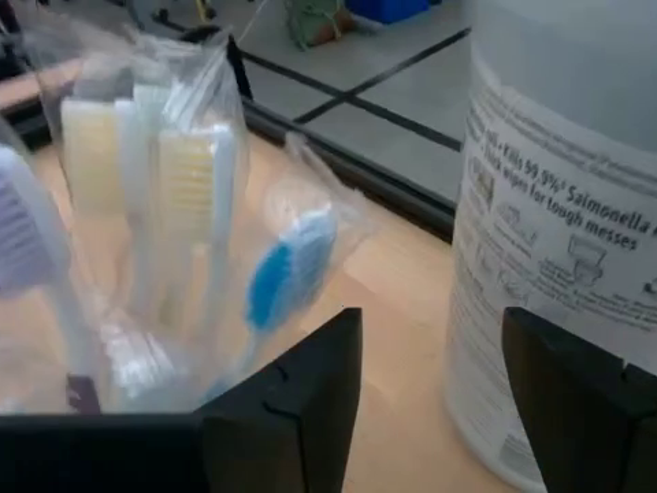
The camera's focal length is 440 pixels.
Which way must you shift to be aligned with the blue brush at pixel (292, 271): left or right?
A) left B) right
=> A
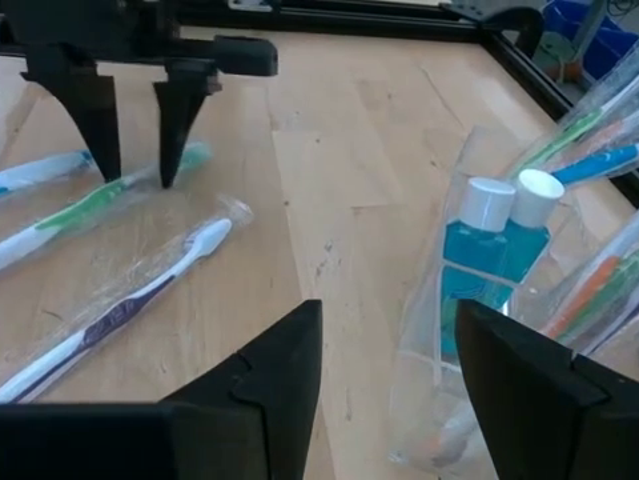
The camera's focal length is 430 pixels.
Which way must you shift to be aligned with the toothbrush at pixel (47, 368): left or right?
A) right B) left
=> B
